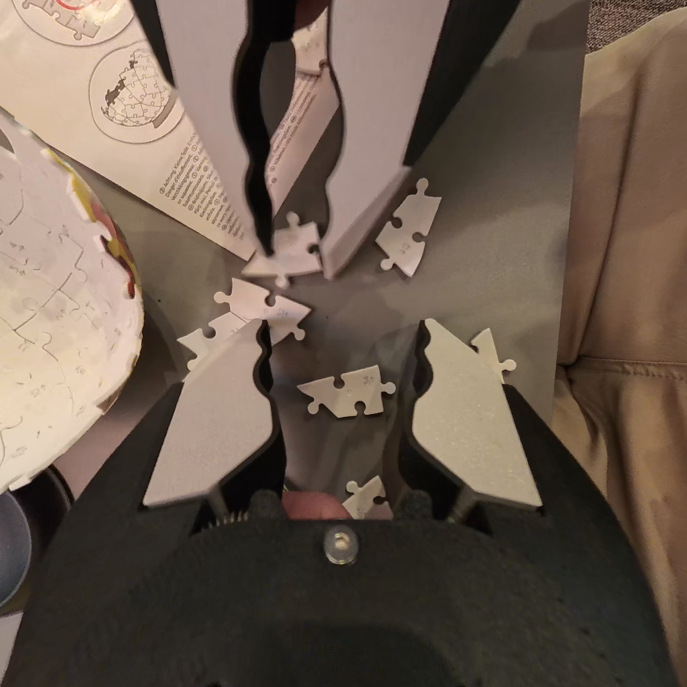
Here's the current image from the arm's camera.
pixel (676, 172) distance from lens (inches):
6.0
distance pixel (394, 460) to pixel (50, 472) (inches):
6.8
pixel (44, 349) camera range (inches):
5.5
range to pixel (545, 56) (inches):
5.6
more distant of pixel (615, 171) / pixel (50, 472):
pixel (615, 171)
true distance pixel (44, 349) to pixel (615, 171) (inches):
12.6
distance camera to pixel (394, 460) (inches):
5.8
